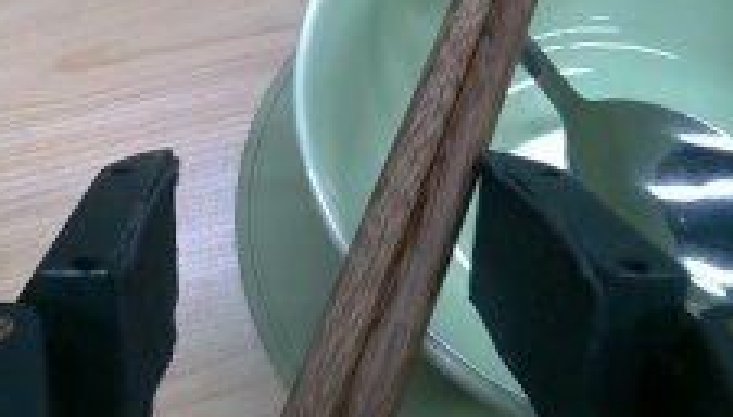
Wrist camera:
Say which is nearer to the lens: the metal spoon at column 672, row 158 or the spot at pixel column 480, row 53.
the spot at pixel column 480, row 53
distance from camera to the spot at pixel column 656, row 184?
0.148 metres
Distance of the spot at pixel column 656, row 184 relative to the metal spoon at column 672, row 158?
0.006 metres
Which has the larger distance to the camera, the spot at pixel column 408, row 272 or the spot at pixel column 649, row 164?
the spot at pixel column 649, row 164
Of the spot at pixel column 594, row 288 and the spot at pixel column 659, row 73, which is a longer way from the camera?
the spot at pixel column 659, row 73
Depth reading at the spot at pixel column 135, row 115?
0.198 metres
